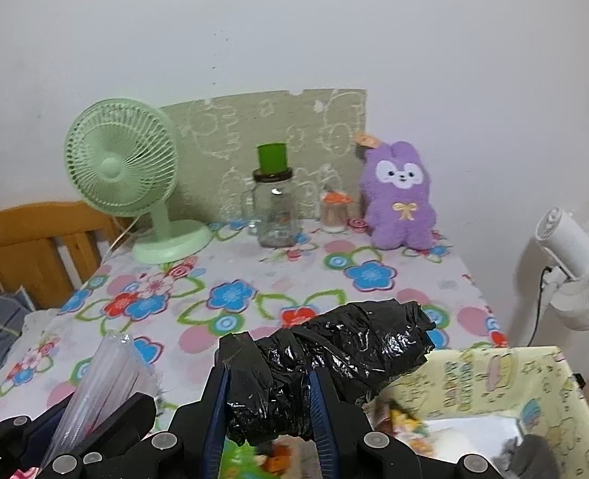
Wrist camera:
### Tell me how far into the scene the black plastic roll located at <324, 356> sits, measured from the camera. I need it in cm.
12.3 cm.

### what depth is the spot at <382, 212> at
I need it in cm.
58.2 cm.

### The spot at <79, 263> is further than the spot at <300, 370> by how much? I need it in cm.
68.0 cm.

### The spot at <20, 463> vs the spot at <224, 253>: is the first one farther from the camera?
No.

### Could you check if the spot at <311, 105> is closer to the camera than 26 cm?
No.

